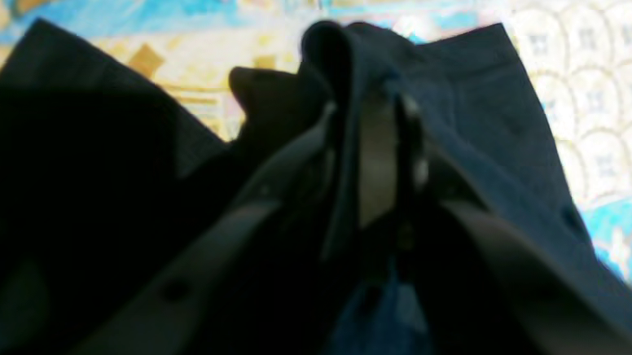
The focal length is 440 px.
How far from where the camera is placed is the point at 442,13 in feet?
0.524

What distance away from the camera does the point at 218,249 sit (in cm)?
7.3

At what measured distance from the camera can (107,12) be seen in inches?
5.15

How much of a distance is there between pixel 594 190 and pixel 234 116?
0.152m

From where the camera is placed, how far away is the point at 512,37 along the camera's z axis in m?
0.168

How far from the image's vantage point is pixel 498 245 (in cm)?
6.9

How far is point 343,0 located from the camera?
15.0 centimetres

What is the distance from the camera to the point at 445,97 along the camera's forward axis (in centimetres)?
15.1

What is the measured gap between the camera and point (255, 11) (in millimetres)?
142

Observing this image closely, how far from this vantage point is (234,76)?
0.139m

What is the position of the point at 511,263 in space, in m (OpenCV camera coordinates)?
(0.030, 0.013, 0.065)

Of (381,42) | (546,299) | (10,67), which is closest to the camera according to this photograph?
(546,299)

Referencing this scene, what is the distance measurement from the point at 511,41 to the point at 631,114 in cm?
7.2

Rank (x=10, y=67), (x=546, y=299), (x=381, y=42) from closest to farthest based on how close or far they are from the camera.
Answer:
1. (x=546, y=299)
2. (x=10, y=67)
3. (x=381, y=42)

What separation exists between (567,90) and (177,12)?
6.03 inches

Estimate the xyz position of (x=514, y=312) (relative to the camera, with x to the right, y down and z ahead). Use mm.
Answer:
(27, 18, 58)

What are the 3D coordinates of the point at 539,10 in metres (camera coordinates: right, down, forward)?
(0.094, -0.070, 0.172)

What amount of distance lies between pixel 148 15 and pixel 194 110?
0.103ft

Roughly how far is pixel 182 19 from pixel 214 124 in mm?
34

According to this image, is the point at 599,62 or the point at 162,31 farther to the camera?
the point at 599,62

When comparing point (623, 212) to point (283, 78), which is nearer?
point (283, 78)

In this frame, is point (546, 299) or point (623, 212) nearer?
point (546, 299)

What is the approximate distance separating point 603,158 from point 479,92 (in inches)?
2.87
